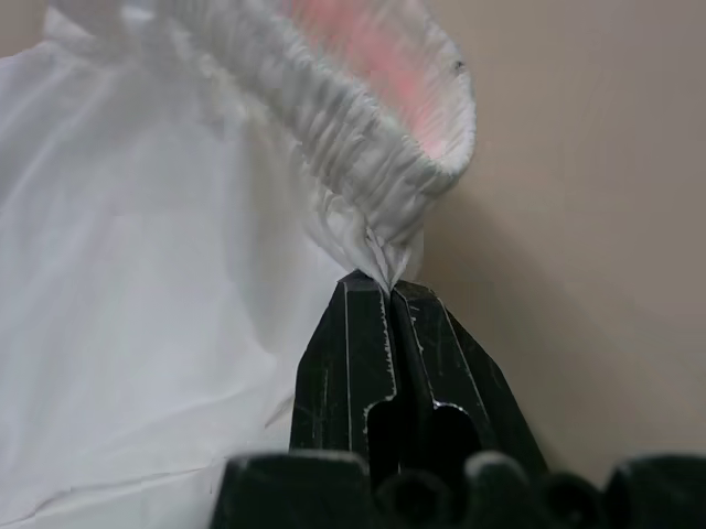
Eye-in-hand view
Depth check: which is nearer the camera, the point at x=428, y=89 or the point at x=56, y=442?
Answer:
The point at x=428, y=89 and the point at x=56, y=442 differ in depth, and the closer of them is the point at x=428, y=89.
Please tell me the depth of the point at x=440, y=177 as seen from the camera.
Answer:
Judging by eye, the point at x=440, y=177 is 7.7 centimeters from the camera.
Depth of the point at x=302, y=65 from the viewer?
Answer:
Looking through the camera, the point at x=302, y=65 is about 9.4 centimeters away.
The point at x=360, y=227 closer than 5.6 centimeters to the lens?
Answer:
no
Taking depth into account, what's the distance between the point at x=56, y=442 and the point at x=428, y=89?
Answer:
A string stretched from the point at x=56, y=442 to the point at x=428, y=89 would measure 17.0 centimeters.
